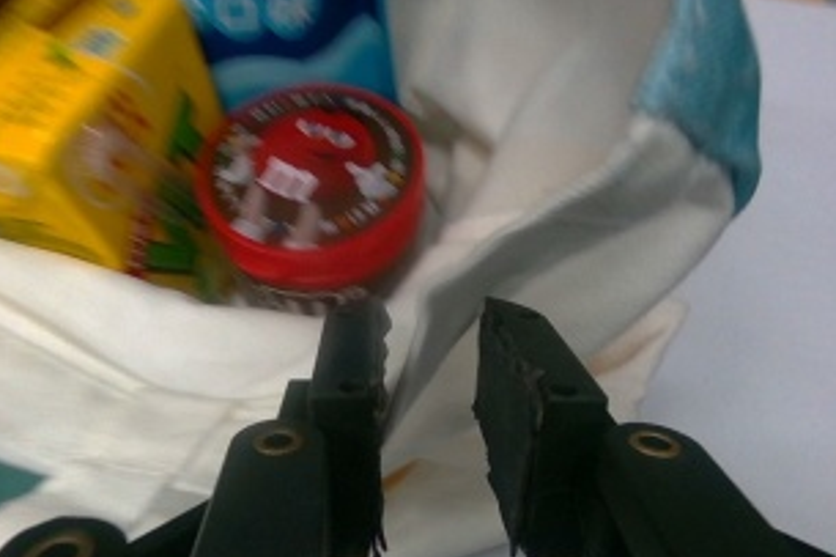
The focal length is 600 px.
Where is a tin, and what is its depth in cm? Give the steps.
Pixel: (322, 187)
Opposite edges: (195, 189), (423, 189)
Size in pixels = 423 - 195 = 228 px
Real size ≈ 6.3 cm
Depth = focal length * real size / size in pixels = 600 * 6.3 / 228 = 16.6 cm
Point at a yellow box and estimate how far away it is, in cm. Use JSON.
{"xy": [50, 130], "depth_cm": 12.9}
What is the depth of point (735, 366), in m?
0.211
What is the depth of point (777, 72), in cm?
27.9
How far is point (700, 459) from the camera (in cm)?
6.7
